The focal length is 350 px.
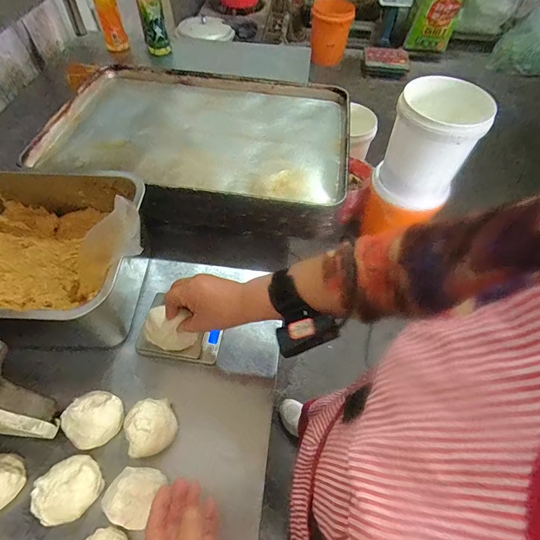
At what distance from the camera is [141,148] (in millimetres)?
695

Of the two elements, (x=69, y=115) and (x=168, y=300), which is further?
(x=69, y=115)

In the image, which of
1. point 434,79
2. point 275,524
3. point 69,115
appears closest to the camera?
point 69,115

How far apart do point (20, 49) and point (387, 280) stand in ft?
3.919

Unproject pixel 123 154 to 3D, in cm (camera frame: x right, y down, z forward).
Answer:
(-29.0, -22.8, 68.7)

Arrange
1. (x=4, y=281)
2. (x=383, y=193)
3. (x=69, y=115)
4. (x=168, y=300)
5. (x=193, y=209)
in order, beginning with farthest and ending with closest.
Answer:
1. (x=383, y=193)
2. (x=69, y=115)
3. (x=193, y=209)
4. (x=4, y=281)
5. (x=168, y=300)

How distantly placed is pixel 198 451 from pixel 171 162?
0.885 meters

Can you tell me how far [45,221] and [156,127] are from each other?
29.4 cm

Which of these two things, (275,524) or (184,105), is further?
(275,524)

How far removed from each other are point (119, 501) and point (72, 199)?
0.458 meters

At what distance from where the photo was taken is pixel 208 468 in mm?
1094

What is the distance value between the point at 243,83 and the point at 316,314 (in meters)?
0.648

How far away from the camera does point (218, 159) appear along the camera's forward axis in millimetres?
674

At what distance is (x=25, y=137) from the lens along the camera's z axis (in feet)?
2.734

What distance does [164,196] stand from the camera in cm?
62.0

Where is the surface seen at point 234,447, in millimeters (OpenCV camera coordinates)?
(-115, 579, 1134)

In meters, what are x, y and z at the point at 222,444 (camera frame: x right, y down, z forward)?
(-0.156, 0.570, 1.134)

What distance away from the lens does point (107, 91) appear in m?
0.781

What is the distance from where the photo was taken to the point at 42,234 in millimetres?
582

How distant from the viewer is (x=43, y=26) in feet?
3.480

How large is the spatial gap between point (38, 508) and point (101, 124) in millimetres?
672

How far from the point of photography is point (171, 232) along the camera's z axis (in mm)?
673

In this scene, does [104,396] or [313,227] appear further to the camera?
[313,227]
